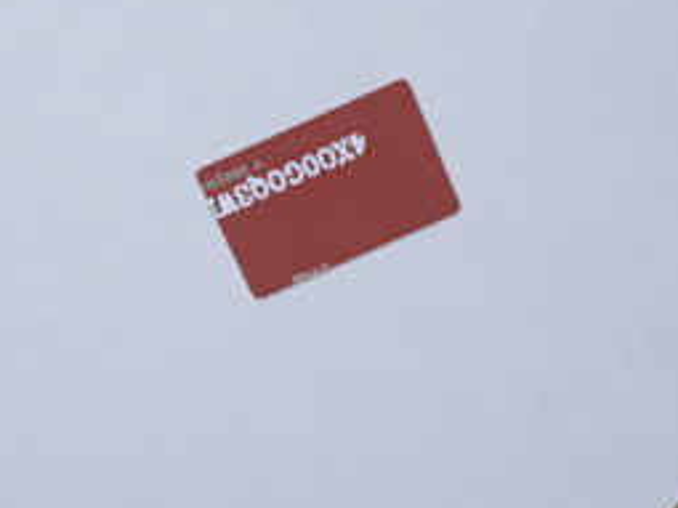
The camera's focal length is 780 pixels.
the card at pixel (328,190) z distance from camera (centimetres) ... 29
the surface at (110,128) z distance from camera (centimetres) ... 29
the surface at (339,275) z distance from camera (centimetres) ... 30
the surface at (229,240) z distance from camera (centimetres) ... 30
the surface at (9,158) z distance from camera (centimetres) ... 29
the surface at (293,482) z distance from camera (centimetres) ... 31
